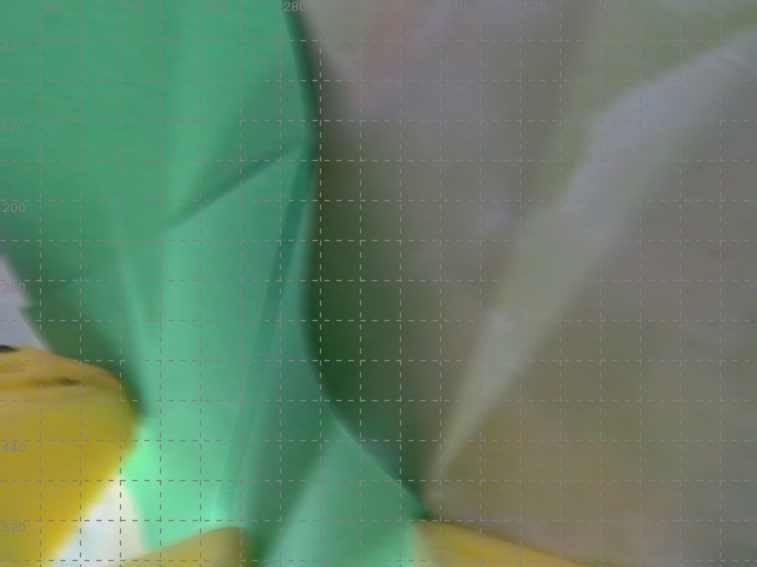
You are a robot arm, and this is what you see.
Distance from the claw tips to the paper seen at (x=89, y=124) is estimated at 8.2cm.
